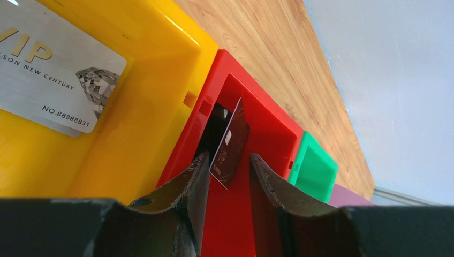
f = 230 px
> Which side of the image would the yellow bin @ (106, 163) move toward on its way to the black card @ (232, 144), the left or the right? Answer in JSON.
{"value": "right"}
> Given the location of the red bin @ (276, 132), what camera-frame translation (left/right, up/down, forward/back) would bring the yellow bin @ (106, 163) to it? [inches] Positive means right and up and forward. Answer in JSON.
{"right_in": 4.5, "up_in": 0.7, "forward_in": 2.8}
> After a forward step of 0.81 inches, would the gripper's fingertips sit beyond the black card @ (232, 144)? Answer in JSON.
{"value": false}
